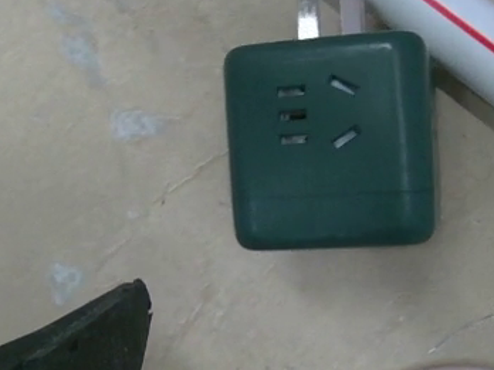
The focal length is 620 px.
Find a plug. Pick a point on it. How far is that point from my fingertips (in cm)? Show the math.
Where the fingertips would meet: at (330, 306), depth ≈ 14.8 cm
Plug: at (328, 95), depth ≈ 16.3 cm
Forward = object depth - fingertip depth = 16.3 - 14.8 = 1.5 cm
Right of the fingertips ≈ -0.1 cm
Down from the fingertips ≈ -5.3 cm
Total distance = sqrt(forward^2 + right^2 + down^2) = sqrt(1.5^2 + (-0.1)^2 + (-5.3)^2) = 5.5 cm
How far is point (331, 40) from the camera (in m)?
0.16
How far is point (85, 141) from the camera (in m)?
0.24
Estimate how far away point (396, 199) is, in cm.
16.1
